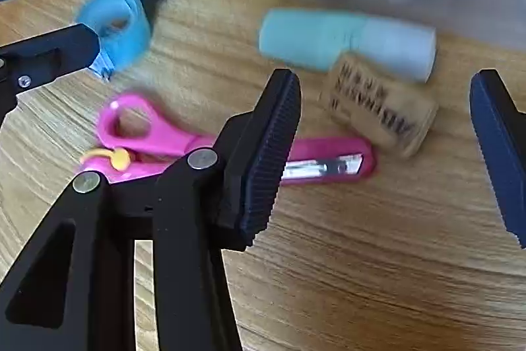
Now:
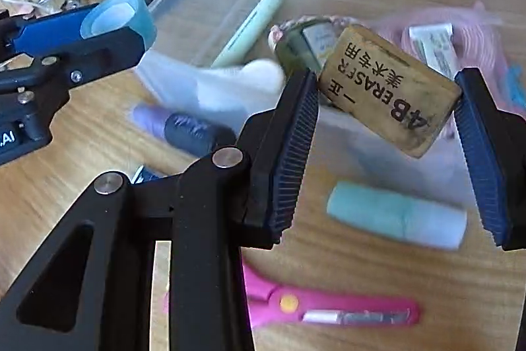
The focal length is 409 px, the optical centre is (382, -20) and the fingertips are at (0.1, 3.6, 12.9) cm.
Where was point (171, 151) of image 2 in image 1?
out of view
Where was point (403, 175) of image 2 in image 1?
out of view
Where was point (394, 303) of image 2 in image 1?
[339, 148]
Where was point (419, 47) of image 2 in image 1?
out of view
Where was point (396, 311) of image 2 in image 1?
[343, 160]
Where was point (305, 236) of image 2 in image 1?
[234, 76]
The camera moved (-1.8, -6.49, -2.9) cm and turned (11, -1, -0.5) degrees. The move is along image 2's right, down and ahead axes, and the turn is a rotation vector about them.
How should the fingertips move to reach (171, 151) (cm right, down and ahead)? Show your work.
Match in image 1: out of view, so can't triangulate
Estimated depth: about 22.9 cm
Right of the camera: about -14.1 cm
Down from the camera: about 11.4 cm
Offset = (right, down, depth) - fingertips = (-14.1, 11.4, 22.9) - (0.1, 3.6, 12.9) = (-14.2, 7.8, 10.0) cm
Would closing now pinch that exact spot? no
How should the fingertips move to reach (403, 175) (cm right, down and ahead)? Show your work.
Match in image 1: out of view, so can't triangulate
Estimated depth: about 18.1 cm
Right of the camera: about 1.0 cm
Down from the camera: about 9.4 cm
Offset = (right, down, depth) - fingertips = (1.0, 9.4, 18.1) - (0.1, 3.6, 12.9) = (0.9, 5.8, 5.2) cm
Would closing now pinch that exact spot? no
